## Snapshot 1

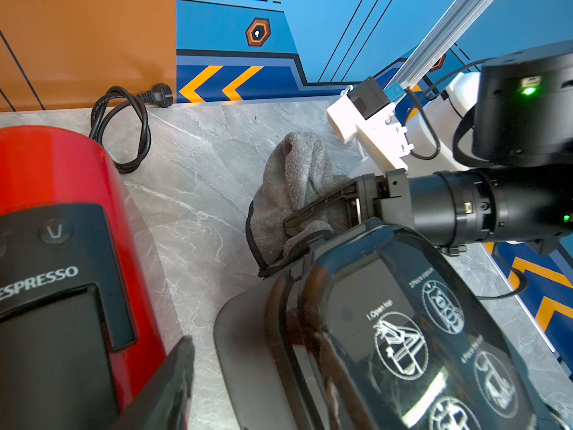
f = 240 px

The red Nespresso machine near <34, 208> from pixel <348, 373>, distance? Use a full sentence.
A string stretched from the red Nespresso machine near <34, 208> to pixel <348, 373> would measure 148 millimeters.
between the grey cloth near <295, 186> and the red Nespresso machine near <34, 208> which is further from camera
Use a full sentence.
Comparing how far the grey cloth near <295, 186> and the red Nespresso machine near <34, 208> are from the camera, the farther is the grey cloth.
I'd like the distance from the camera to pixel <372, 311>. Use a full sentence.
The estimated depth of pixel <372, 311> from the camera is 120 millimeters.
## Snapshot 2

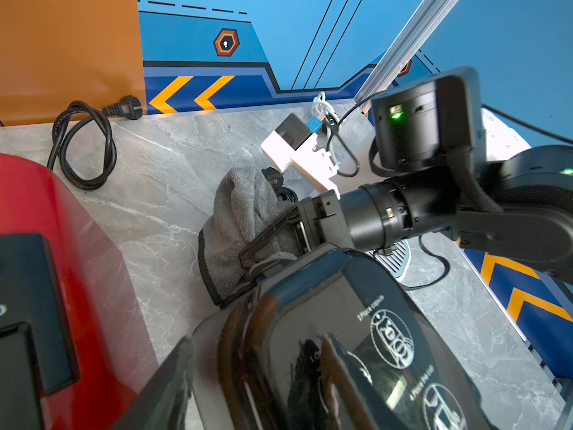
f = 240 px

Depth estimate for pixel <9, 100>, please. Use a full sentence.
The estimated depth of pixel <9, 100> from the camera is 285 millimeters.
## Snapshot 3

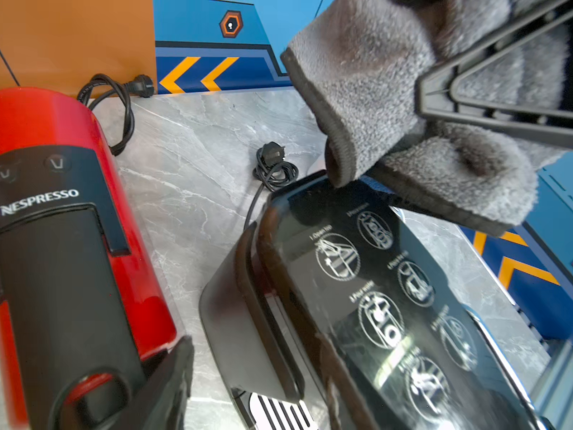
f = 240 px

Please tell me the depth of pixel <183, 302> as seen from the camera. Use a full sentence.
From the lens, pixel <183, 302> is about 298 millimeters away.
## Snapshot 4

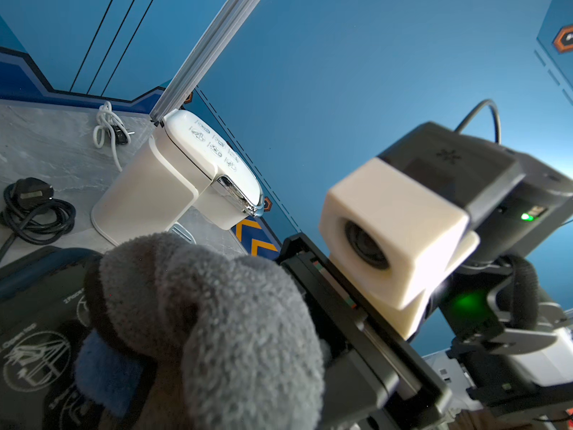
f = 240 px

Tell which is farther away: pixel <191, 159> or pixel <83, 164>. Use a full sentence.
Looking at pixel <191, 159> and pixel <83, 164>, the one further back is pixel <83, 164>.
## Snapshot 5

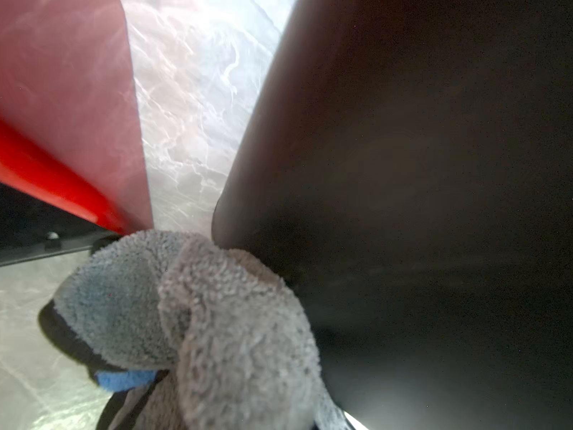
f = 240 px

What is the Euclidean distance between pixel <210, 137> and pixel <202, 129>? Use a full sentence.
The vector from pixel <210, 137> to pixel <202, 129> has a length of 8 millimeters.
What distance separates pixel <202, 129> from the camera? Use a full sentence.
The camera sees pixel <202, 129> at a depth of 178 millimeters.
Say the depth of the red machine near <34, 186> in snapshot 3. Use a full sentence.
As far as I can tell, the red machine near <34, 186> in snapshot 3 is 112 millimeters from the camera.
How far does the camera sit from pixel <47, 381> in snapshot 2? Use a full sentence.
Pixel <47, 381> in snapshot 2 appears at a camera distance of 90 millimeters.
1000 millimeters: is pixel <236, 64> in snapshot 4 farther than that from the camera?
No
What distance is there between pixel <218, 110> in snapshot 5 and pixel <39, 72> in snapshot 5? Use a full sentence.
The direct distance between pixel <218, 110> in snapshot 5 and pixel <39, 72> in snapshot 5 works out to 126 millimeters.
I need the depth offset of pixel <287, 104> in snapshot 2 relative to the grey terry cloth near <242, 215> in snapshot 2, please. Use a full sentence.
From the viewpoint, pixel <287, 104> in snapshot 2 is farther than the grey terry cloth near <242, 215> in snapshot 2 by approximately 345 millimeters.
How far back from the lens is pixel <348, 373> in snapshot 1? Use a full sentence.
Pixel <348, 373> in snapshot 1 is at a depth of 75 millimeters.
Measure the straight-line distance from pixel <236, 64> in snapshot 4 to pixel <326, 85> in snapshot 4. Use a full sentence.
Taking depth into account, pixel <236, 64> in snapshot 4 and pixel <326, 85> in snapshot 4 are 257 millimeters apart.
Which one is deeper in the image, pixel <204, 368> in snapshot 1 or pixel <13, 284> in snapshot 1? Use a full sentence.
Between pixel <13, 284> in snapshot 1 and pixel <204, 368> in snapshot 1, the greater distance from the camera belongs to pixel <204, 368> in snapshot 1.
